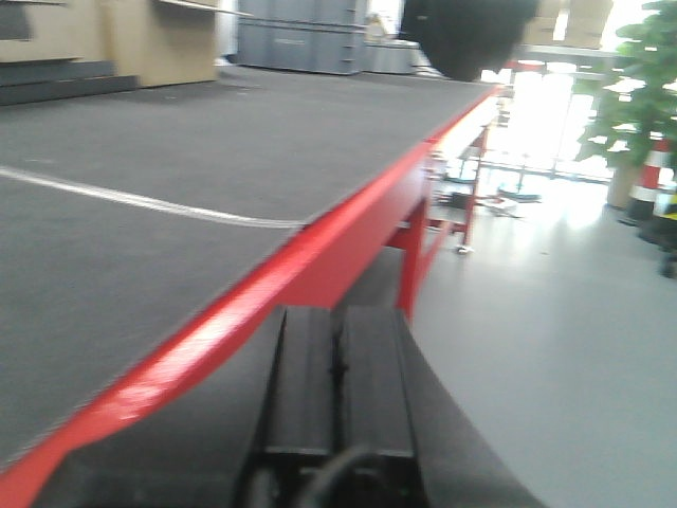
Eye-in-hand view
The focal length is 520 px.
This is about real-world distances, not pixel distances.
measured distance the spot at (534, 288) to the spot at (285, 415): 2601 millimeters
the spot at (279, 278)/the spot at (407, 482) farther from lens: the spot at (279, 278)
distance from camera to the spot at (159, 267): 459 millimeters
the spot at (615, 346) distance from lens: 2025 millimeters
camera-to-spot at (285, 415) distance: 77 millimeters
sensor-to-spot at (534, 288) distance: 2472 millimeters
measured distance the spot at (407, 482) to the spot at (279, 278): 369 millimeters
